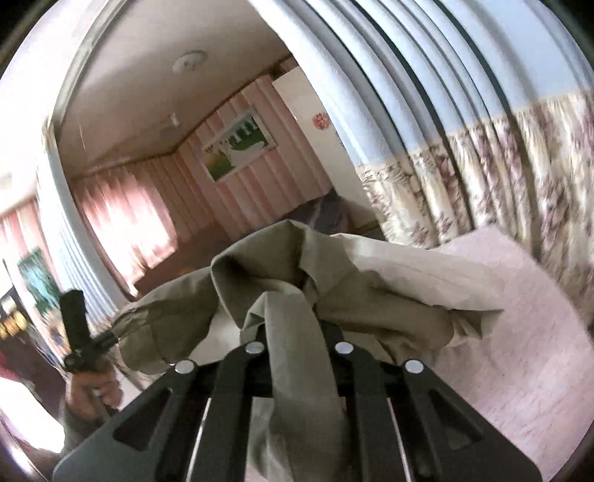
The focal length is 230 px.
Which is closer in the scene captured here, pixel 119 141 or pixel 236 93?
pixel 119 141

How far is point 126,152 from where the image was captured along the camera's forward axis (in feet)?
7.751

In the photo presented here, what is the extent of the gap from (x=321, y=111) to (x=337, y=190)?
0.961 meters

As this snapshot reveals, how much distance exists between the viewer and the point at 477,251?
372mm

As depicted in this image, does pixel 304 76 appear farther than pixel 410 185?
Yes

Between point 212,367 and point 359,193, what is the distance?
2.684 meters

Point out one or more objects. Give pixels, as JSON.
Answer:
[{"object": "garment", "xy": [334, 289]}]

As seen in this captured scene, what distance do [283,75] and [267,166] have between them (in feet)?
4.704

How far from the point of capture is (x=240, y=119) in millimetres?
3062

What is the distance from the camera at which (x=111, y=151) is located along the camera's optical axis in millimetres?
2019

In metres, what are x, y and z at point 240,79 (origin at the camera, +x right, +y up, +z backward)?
(-0.790, 2.280, -2.499)

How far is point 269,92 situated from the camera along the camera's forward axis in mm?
2783

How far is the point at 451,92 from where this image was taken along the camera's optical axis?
1.064 ft

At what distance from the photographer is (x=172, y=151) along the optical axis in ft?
11.498

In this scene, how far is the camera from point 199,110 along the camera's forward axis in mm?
2750

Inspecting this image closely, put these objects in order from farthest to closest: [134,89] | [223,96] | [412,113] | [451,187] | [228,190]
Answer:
[228,190] → [223,96] → [134,89] → [451,187] → [412,113]

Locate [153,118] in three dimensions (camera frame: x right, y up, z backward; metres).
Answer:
(-1.796, 1.565, -2.111)

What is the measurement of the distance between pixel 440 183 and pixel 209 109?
3573 mm
